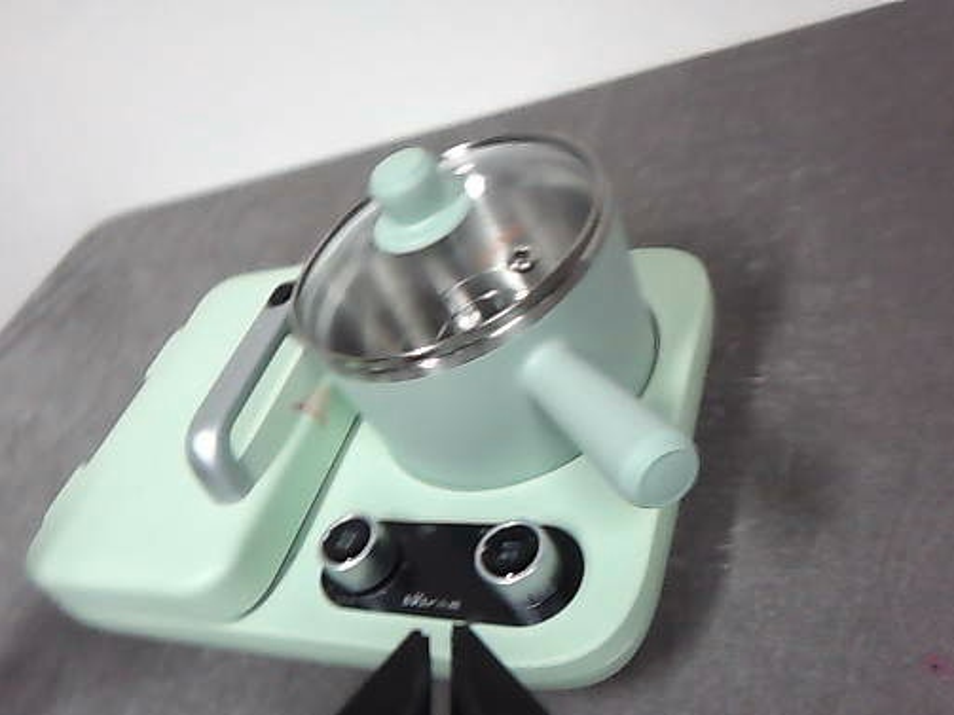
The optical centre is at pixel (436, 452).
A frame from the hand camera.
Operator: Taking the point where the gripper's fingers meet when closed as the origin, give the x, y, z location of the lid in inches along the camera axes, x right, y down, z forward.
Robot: (0.5, -4.7, 9.9)
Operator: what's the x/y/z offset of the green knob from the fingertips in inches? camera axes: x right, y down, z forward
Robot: (-0.3, -5.4, 9.6)
